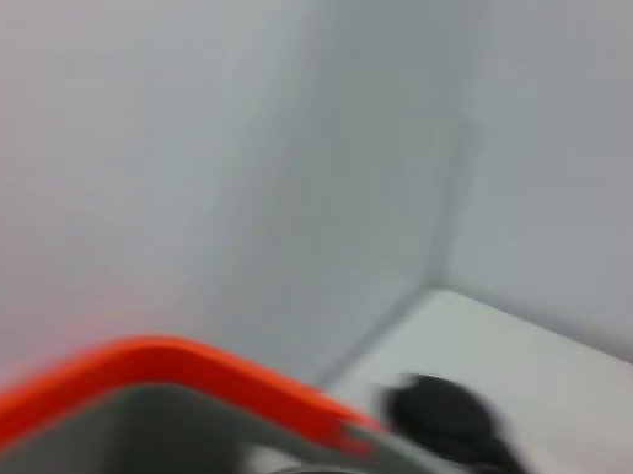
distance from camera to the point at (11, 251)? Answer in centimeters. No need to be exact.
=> 30
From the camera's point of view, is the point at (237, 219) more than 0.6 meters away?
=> no
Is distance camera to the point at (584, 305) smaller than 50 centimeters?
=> no
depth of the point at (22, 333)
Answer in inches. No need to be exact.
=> 12
